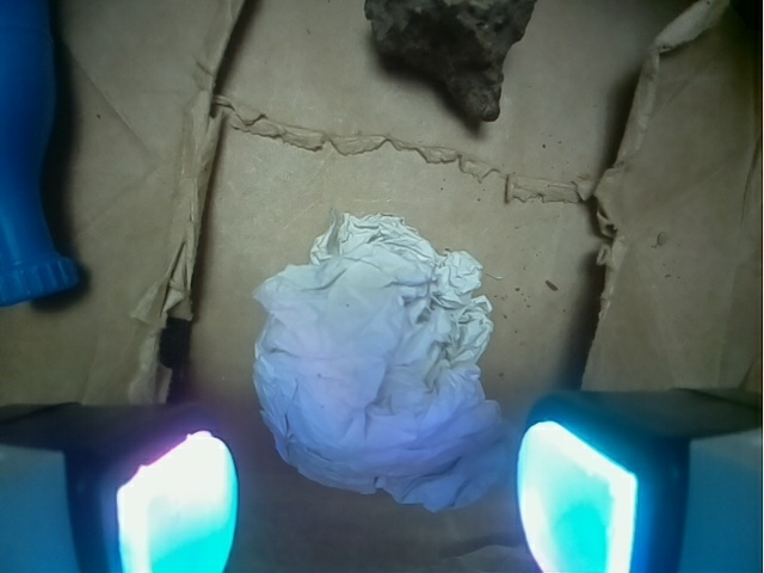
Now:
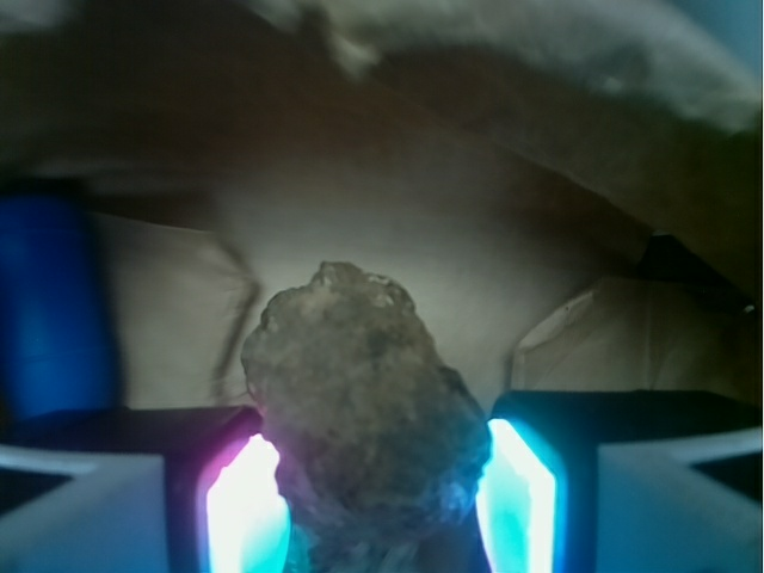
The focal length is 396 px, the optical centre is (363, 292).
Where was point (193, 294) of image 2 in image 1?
out of view
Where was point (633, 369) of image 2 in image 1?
[746, 121]
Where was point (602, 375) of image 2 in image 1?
[717, 122]
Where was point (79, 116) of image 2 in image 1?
out of view
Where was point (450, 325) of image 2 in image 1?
[543, 39]
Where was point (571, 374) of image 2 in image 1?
[687, 114]
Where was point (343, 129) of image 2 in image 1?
out of view
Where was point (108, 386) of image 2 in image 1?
[45, 91]
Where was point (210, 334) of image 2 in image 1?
[199, 31]
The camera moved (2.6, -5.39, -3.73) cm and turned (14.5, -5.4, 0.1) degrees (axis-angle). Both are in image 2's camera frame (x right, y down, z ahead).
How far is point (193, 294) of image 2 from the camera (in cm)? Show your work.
Same point in image 1: out of view, so can't triangulate
Depth ~ 14.5 cm
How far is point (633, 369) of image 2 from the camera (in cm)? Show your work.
Same point in image 1: (746, 121)
Lens distortion: too large to triangulate
Depth ~ 13.9 cm
